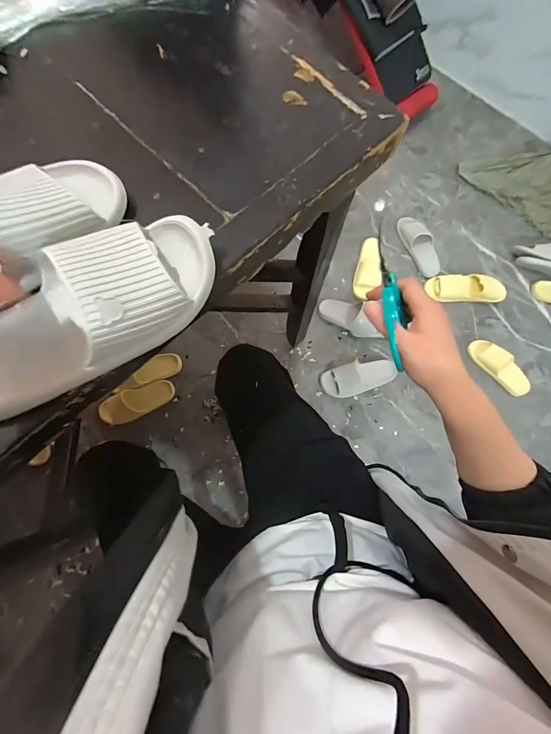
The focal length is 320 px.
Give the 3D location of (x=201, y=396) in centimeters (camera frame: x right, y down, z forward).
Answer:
(-27.2, 11.0, 119.0)

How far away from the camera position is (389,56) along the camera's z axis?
1.421 meters

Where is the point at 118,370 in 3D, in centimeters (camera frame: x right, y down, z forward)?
(-16.5, 0.3, 34.0)

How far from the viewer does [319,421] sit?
63.1 cm

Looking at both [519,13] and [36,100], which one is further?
[519,13]

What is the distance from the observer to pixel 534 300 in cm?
129.9

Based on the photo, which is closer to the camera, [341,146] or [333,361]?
[341,146]

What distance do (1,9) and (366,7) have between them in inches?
56.56

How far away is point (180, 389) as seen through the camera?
121.2 cm

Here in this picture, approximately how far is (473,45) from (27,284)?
6.860 ft

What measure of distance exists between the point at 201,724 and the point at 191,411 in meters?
1.024

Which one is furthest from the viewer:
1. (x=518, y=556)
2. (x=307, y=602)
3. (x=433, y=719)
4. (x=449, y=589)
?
(x=307, y=602)

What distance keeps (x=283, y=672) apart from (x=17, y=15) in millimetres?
782

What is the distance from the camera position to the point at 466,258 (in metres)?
1.353

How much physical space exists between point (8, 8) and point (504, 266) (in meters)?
1.604

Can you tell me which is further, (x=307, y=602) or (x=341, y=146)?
(x=341, y=146)

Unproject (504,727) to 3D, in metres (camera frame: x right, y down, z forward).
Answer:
(0.111, 0.176, 0.157)

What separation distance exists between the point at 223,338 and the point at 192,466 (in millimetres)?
485

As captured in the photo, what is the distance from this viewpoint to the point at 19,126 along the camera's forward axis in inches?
15.05

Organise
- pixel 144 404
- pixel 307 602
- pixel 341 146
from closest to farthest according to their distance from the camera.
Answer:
pixel 307 602
pixel 341 146
pixel 144 404

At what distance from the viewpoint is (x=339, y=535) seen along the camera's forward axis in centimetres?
38.1

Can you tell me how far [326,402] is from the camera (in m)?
1.184

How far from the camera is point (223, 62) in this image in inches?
16.30
